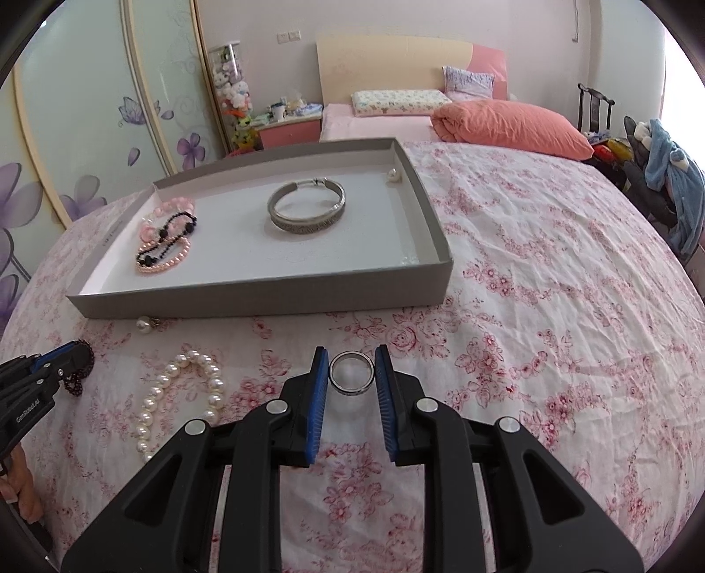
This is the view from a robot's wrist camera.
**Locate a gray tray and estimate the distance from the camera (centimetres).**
column 264, row 300, 15 centimetres

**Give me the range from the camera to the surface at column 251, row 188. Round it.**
around 28 centimetres

